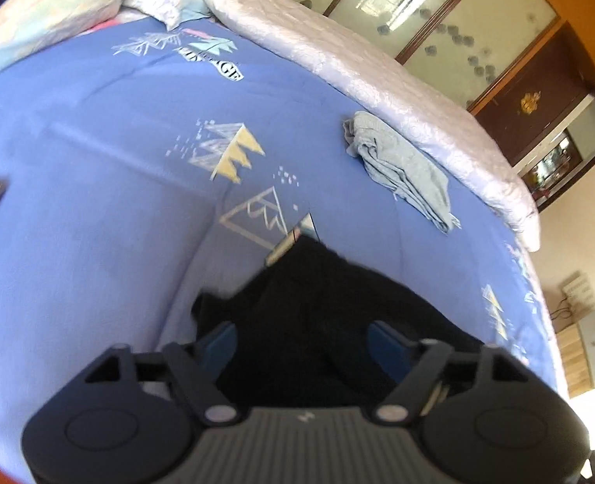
distance camera the bed near 104,186
I need it in cm. Format: JSON
Answer: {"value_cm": 23.3}
distance camera pixel 165,82
I need it in cm. Format: JSON
Answer: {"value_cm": 37.9}
distance camera pixel 293,106
I need it in cm. Format: JSON
Answer: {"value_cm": 53.4}
distance camera pixel 496,85
I need it in cm. Format: JSON
Answer: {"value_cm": 164.2}
